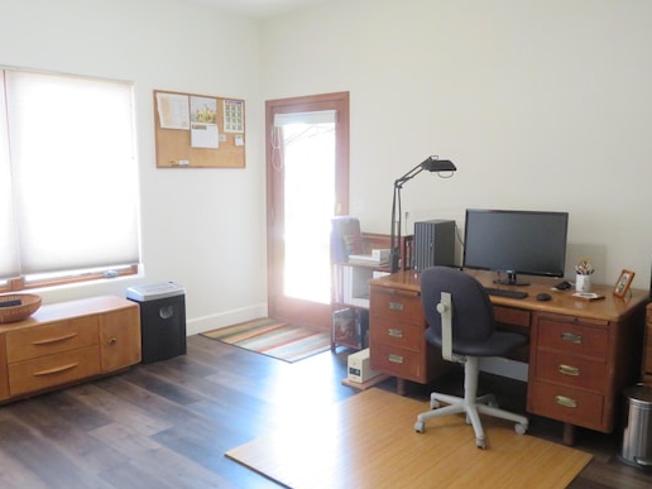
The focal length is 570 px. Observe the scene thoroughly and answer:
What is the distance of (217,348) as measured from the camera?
14.9 ft

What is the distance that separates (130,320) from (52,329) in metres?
0.52

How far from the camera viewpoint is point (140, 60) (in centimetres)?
436

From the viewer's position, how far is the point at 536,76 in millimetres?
3532

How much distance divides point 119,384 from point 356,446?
1.77m

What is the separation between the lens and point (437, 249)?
369 centimetres

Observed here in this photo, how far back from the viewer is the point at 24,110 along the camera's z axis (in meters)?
3.82

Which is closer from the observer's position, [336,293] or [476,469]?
[476,469]

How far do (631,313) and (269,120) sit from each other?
11.3 feet

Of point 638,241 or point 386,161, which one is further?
point 386,161

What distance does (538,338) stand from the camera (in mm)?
2911

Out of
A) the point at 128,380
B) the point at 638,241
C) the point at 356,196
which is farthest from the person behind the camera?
the point at 356,196

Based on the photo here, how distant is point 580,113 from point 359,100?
1.72 meters

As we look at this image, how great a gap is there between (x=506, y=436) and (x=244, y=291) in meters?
2.92

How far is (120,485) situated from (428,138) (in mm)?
2915

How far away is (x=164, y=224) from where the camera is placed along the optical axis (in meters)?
4.62

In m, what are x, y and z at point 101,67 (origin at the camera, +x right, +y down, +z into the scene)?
(-1.61, -1.27, 4.14)

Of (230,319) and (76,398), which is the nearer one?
(76,398)

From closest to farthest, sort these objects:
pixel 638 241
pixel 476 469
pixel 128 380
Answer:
pixel 476 469, pixel 638 241, pixel 128 380

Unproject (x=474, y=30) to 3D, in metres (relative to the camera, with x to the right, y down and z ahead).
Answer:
(0.99, -1.42, 3.78)

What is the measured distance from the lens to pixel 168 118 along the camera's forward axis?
4533mm

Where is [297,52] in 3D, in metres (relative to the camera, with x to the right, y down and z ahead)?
(-0.24, -1.63, 4.89)

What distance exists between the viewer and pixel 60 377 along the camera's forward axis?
362 centimetres
